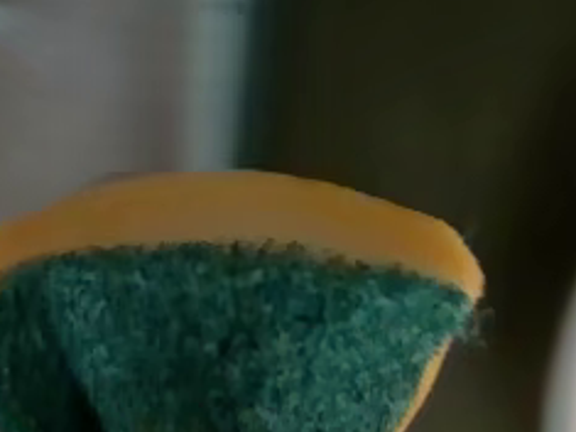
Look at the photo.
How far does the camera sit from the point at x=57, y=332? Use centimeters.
8.8 cm
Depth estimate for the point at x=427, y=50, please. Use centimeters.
19.1 cm
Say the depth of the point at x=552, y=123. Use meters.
0.197 m
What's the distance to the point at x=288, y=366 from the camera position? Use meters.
0.086 m
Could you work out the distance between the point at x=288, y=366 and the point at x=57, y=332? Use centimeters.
2.6 cm
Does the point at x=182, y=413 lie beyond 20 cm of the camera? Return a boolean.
false
